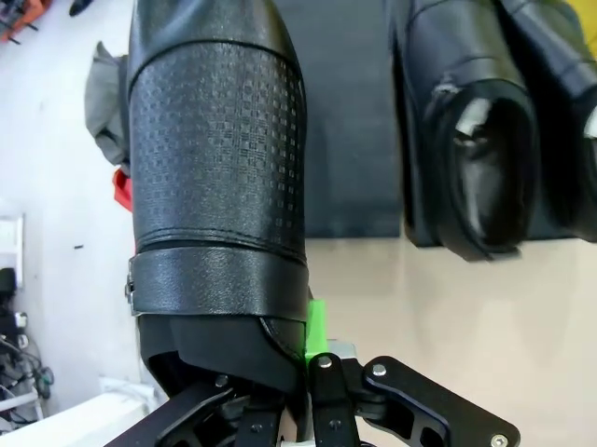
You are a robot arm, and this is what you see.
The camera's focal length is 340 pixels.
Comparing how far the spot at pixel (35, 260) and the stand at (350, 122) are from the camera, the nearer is the stand at (350, 122).
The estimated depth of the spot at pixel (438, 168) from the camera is 22.4 cm.
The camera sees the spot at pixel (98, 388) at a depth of 152.7 cm.
